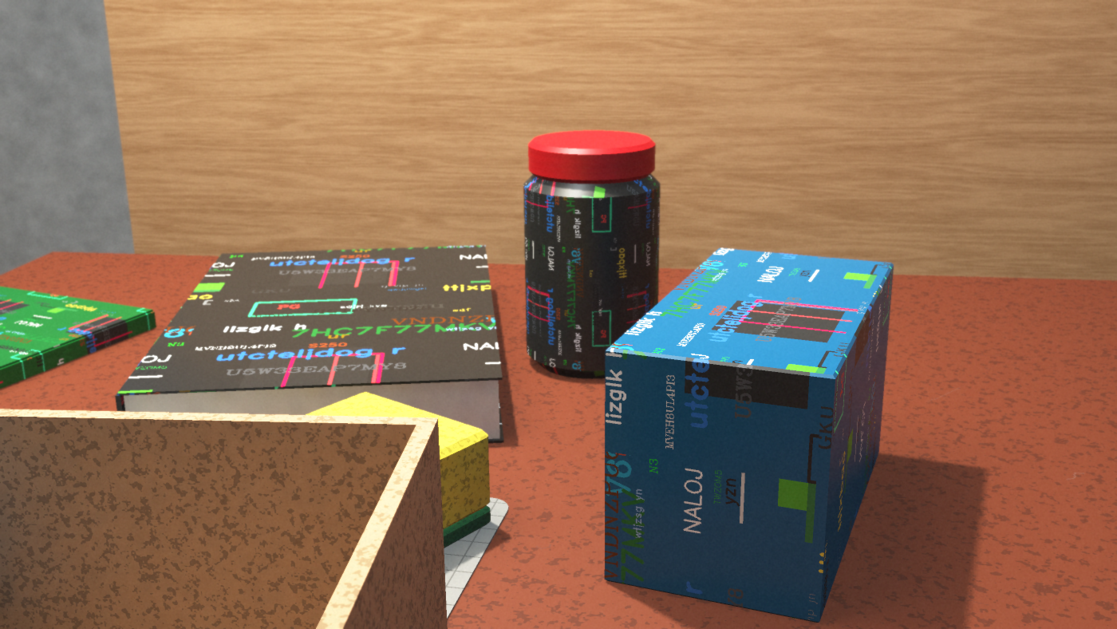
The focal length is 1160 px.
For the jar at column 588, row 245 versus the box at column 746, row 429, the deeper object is the jar.
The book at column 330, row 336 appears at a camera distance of 19.6 in.
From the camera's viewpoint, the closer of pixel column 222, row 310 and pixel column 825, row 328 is pixel column 825, row 328.
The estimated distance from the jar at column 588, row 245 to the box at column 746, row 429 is 7.5 in.
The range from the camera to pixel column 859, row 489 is 15.5 in.
